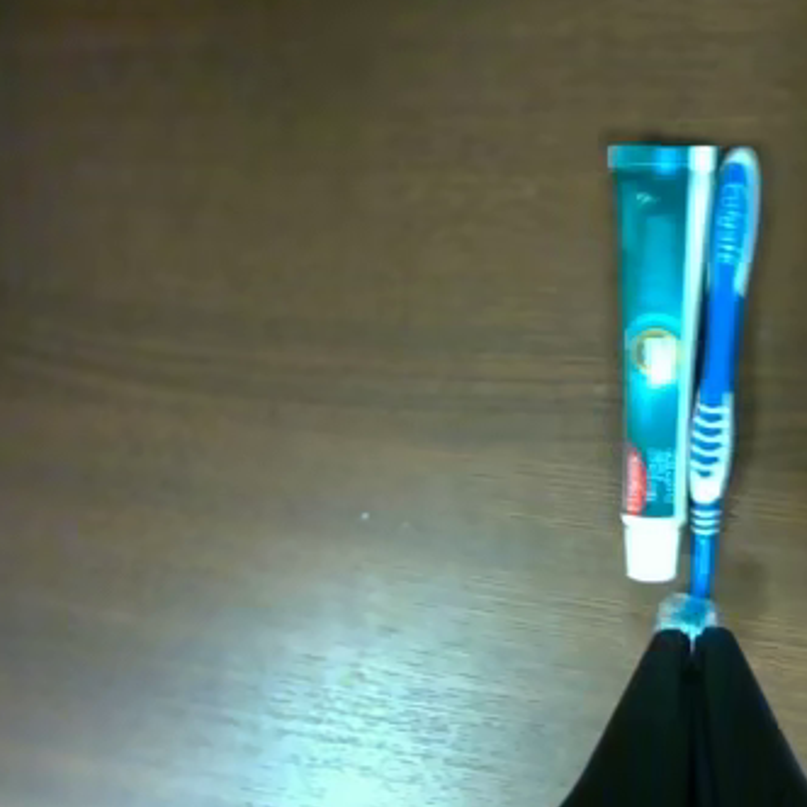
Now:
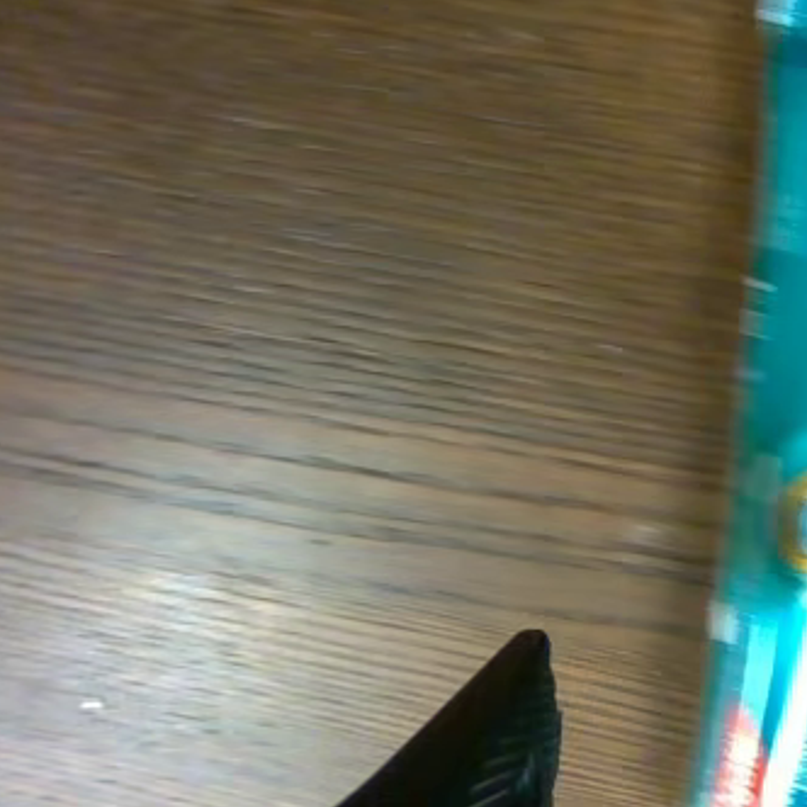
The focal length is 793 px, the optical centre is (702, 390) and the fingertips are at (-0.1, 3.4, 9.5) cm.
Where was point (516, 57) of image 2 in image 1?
[530, 196]
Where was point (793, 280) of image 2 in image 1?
[631, 260]
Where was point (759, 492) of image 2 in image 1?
[627, 346]
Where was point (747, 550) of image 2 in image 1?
[631, 379]
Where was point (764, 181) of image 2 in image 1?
[618, 225]
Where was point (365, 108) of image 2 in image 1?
[480, 226]
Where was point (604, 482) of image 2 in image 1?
[579, 369]
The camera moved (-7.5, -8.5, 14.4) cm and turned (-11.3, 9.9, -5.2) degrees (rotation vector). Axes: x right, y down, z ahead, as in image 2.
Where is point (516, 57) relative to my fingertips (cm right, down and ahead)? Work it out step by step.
Same point in image 1: (530, 196)
Lens distortion: small
Without the rotation = (530, 196) rotated by (11.3, -9.9, 5.2) degrees = (388, -21)
Disparity in x = 388 - 516 = -128 px
Pixels from centre = 388 - 702 = -314 px
Depth = (focal length * move right - pixels from centre * move ahead) / disparity = (793 * (-7.5) - (-314) * 14.4) / (-128) = (-5947.5 - (-4521.6)) / (-128) = -1425.9 / (-128) = 11.1 cm
Right of the camera = (x - centre x) * depth / focal length = (516 - 702) * 11.1 / 793 = -2.6 cm
Down from the camera = (y - centre y) * depth / focal length = (57 - 390) * 11.1 / 793 = -4.7 cm
From the fingertips = (right, down, depth) - fingertips = (-2.6, -4.7, 11.1) - (-0.1, 3.4, 9.5) = (-2.5, -8.1, 1.6) cm
Is that point where the fingertips would close? no
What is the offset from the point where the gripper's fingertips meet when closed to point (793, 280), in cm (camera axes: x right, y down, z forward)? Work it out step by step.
Same point in image 1: (631, 260)
Lens distortion: small
Without the rotation = (631, 260) rotated by (11.3, -9.9, 5.2) degrees = (502, 72)
Disparity in x = 502 - 793 = -291 px
Pixels from centre = 502 - 702 = -200 px
Depth = (focal length * move right - pixels from centre * move ahead) / disparity = (793 * (-7.5) - (-200) * 14.4) / (-291) = (-5947.5 - (-2880)) / (-291) = -3067.5 / (-291) = 10.5 cm
Right of the camera = (x - centre x) * depth / focal length = (793 - 702) * 10.5 / 793 = 1.2 cm
Down from the camera = (y - centre y) * depth / focal length = (280 - 390) * 10.5 / 793 = -1.5 cm
From the fingertips = (right, down, depth) - fingertips = (1.2, -1.5, 10.5) - (-0.1, 3.4, 9.5) = (1.3, -4.9, 1.0) cm
Is that point where the fingertips would close? no
